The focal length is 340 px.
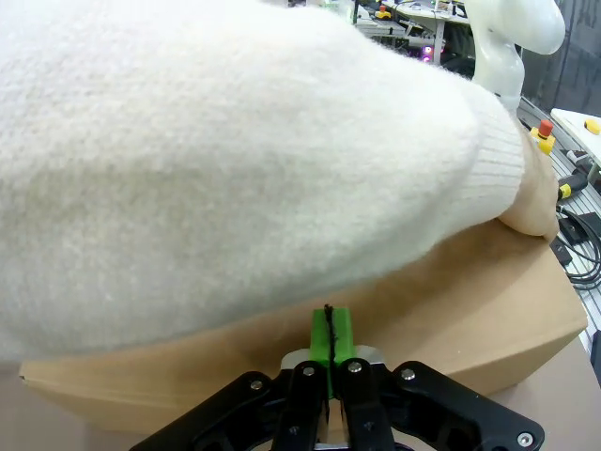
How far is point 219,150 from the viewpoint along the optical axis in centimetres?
6.9

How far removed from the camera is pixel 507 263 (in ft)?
0.623

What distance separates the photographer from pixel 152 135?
0.062 meters

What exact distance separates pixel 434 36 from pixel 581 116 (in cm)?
144.5

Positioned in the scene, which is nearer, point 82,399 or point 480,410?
point 480,410

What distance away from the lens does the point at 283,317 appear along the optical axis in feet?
0.561

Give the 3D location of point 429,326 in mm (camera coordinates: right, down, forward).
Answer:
(69, 51, 165)

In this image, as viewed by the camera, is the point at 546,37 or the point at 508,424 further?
the point at 546,37

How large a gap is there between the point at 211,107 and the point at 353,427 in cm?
8.0

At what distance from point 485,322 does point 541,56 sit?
3.697m

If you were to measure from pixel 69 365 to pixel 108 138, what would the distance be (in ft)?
0.501

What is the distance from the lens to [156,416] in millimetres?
155

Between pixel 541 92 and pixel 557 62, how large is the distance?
0.403 m

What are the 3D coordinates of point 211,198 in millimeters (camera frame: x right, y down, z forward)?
(-19, -7, 71)

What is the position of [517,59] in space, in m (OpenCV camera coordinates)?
(0.441, -0.341, 0.523)

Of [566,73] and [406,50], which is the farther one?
[566,73]

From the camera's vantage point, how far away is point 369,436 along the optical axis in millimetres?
69

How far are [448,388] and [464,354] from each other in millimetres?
80

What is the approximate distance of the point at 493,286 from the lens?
17.9 centimetres

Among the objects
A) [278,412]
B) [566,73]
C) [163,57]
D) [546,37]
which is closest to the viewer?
[163,57]

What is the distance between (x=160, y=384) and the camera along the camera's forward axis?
144 millimetres

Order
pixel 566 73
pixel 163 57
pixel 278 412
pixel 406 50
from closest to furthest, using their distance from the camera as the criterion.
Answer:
pixel 163 57, pixel 278 412, pixel 406 50, pixel 566 73

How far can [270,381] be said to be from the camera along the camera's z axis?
0.096 meters
